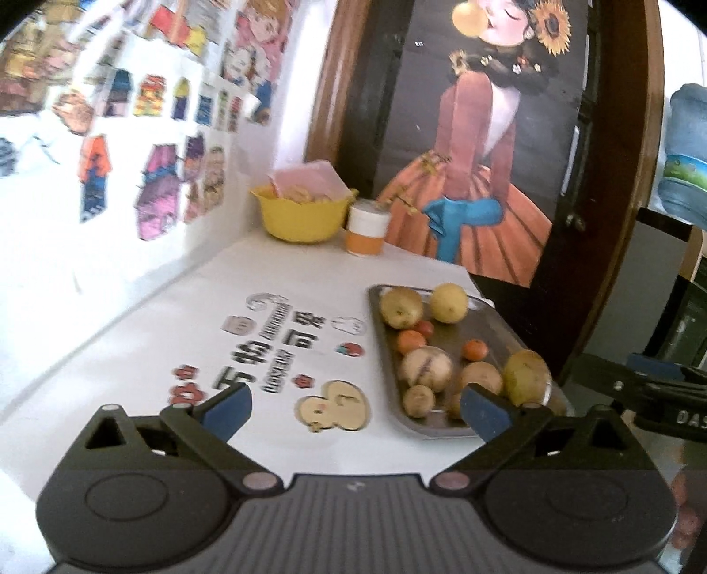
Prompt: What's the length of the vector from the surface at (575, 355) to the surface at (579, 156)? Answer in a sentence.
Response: distance from the surface at (575, 355) to the surface at (579, 156) is roughly 65.5cm

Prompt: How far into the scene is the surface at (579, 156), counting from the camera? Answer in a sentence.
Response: The camera sees the surface at (579, 156) at a depth of 81.8cm.

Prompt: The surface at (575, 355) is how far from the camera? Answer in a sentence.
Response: In this image, the depth of the surface at (575, 355) is roughly 86.6cm.

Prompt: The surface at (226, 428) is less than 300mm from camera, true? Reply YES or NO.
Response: YES

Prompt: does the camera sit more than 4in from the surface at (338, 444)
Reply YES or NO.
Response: YES

